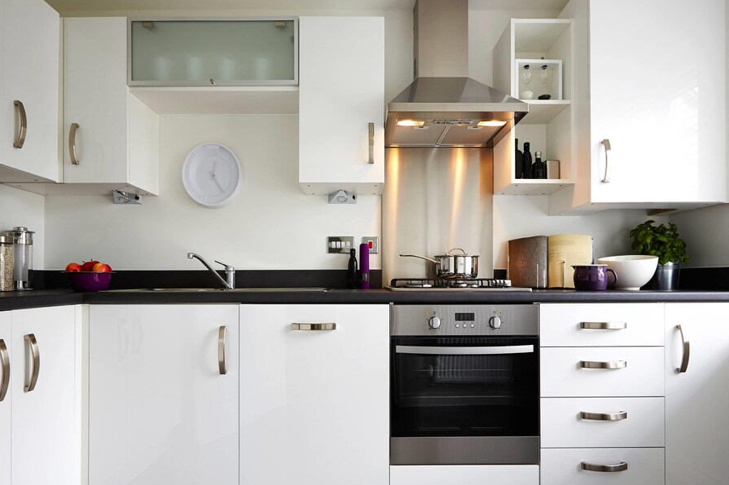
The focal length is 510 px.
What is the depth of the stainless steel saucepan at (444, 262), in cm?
248.2
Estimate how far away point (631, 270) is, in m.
2.256
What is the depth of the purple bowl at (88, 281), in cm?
221.3
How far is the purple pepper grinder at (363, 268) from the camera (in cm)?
262.1
